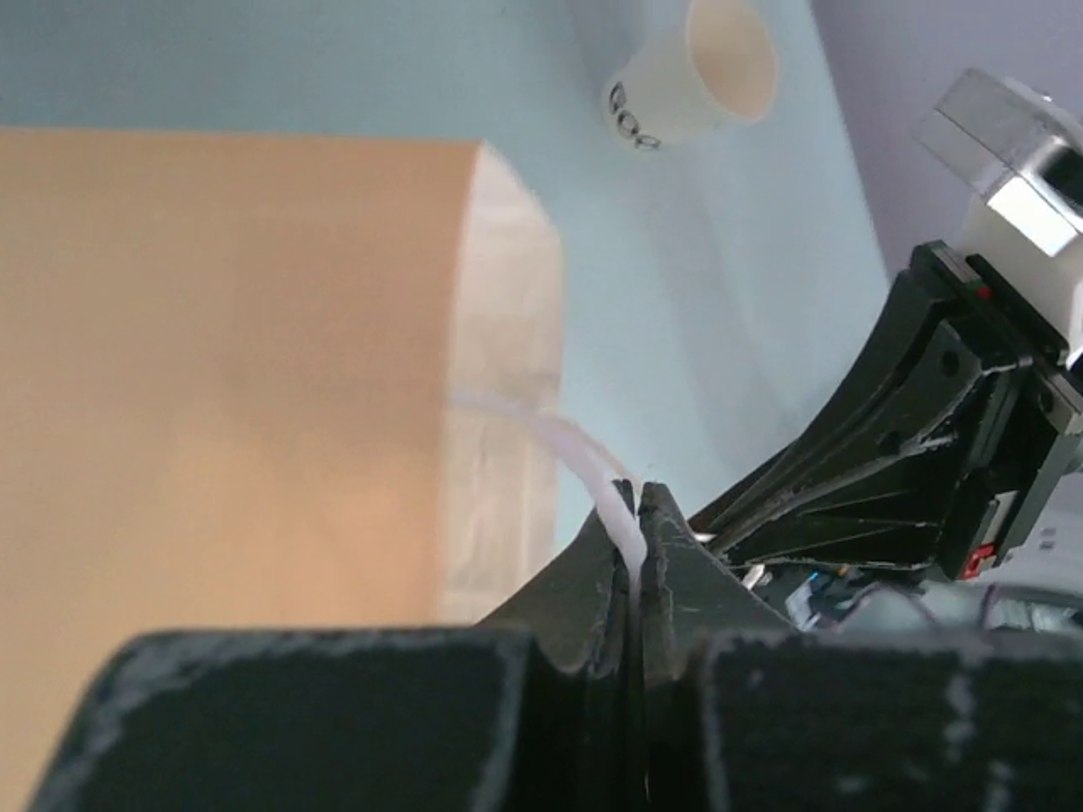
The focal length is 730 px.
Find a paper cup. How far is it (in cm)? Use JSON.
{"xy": [692, 85], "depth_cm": 46.6}
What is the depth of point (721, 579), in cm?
9.3
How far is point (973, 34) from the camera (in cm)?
69.6
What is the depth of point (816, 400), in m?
0.699
